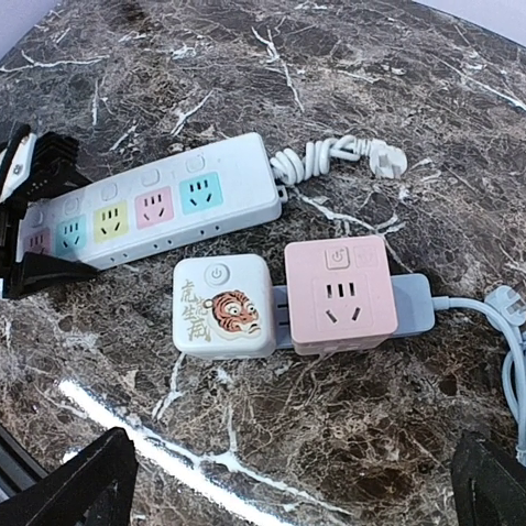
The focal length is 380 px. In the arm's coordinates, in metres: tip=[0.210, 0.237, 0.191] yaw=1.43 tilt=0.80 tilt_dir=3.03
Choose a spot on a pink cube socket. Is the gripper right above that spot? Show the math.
Pink cube socket: at (340, 286)
Spot straight below the gripper: (304, 421)
Offset right in the picture ≈ 0.022 m
Offset up in the picture ≈ 0.078 m
Picture right, in the arm's axes = (cos(yaw), sin(yaw)) = (cos(1.43), sin(1.43)) = (0.140, 0.990)
Picture up, in the arm's axes = (-sin(yaw), cos(yaw)) = (-0.990, 0.140)
Move = offset right * picture right + offset up * picture up = 0.022 * (0.140, 0.990) + 0.078 * (-0.990, 0.140) = (-0.074, 0.033) m
Target = tip + move = (0.210, 0.237) + (-0.074, 0.033) = (0.136, 0.270) m
Length of the move = sqrt((-0.074)^2 + 0.033^2) = 0.081 m
Lined up (within 0.02 m)? 0.081 >= 0.02, so no
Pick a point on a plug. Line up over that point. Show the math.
Plug: at (504, 297)
Spot straight below the gripper: (304, 421)
Offset right in the picture ≈ 0.160 m
Offset up in the picture ≈ 0.085 m
Picture right, in the arm's axes = (cos(yaw), sin(yaw)) = (cos(1.43), sin(1.43)) = (0.140, 0.990)
Picture up, in the arm's axes = (-sin(yaw), cos(yaw)) = (-0.990, 0.140)
Move = offset right * picture right + offset up * picture up = 0.160 * (0.140, 0.990) + 0.085 * (-0.990, 0.140) = (-0.062, 0.170) m
Target = tip + move = (0.210, 0.237) + (-0.062, 0.170) = (0.148, 0.407) m
Length of the move = sqrt((-0.062)^2 + 0.170^2) = 0.181 m
Lined up already (within 0.02 m)? 0.181 >= 0.02, so no
